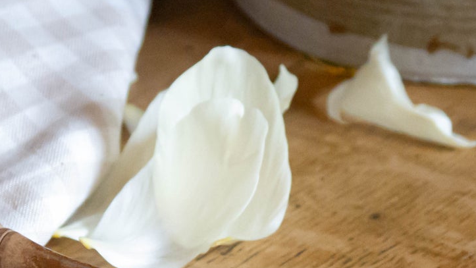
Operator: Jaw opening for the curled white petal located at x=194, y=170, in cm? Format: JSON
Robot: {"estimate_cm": 4.9}
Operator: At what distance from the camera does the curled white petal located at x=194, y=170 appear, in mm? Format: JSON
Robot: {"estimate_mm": 452}
